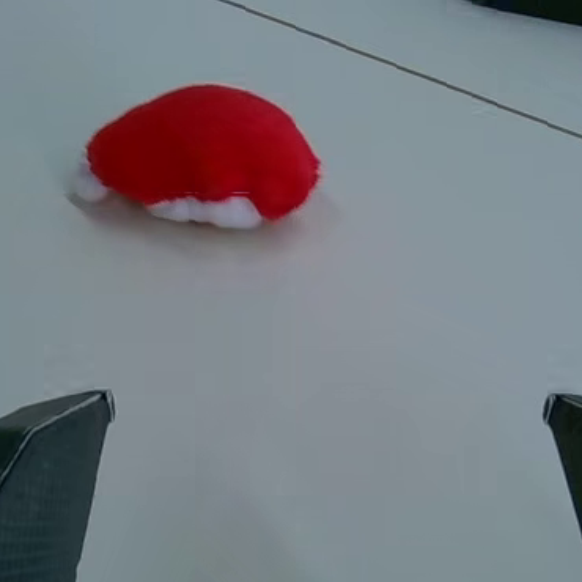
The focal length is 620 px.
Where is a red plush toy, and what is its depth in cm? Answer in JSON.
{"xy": [203, 154], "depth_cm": 20.5}
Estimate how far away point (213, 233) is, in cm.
23.0
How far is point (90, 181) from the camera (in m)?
0.224
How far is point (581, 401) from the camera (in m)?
0.092
